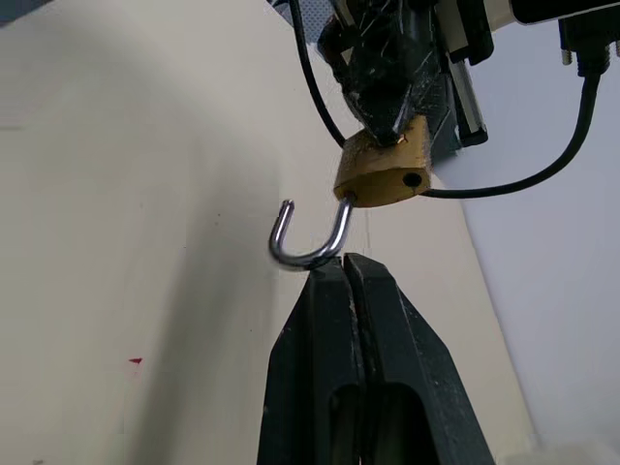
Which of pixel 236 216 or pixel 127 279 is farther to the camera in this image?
pixel 236 216

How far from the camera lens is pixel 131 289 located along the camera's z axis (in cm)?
20.8

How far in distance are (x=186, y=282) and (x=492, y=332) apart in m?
0.507

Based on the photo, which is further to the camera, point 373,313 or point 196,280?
point 196,280

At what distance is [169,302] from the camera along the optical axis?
0.727 feet

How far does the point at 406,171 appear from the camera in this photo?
0.103 meters

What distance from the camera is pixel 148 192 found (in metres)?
0.250

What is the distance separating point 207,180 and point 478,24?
8.33 inches

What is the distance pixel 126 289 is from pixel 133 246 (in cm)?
2.8

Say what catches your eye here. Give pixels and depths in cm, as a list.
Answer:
- shackle (341, 227): 10.4 cm
- brass padlock (383, 174): 10.7 cm

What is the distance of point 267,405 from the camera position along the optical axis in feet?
0.200

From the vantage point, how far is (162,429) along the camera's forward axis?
0.185m

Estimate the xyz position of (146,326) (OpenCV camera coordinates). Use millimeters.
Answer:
(-88, 52, 205)

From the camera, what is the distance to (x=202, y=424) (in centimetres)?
20.2

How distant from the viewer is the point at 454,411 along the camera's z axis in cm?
5.9

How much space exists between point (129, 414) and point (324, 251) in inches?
5.80

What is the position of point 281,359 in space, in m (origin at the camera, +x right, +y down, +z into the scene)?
(-0.005, 0.023, 0.067)
